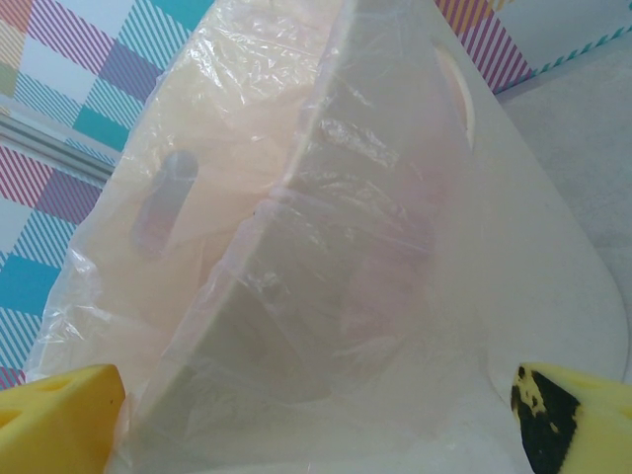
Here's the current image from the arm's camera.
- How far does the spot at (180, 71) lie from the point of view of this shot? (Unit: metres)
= 0.260
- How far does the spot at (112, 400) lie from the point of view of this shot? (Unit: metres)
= 0.088
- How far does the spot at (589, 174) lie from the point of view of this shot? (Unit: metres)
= 0.324
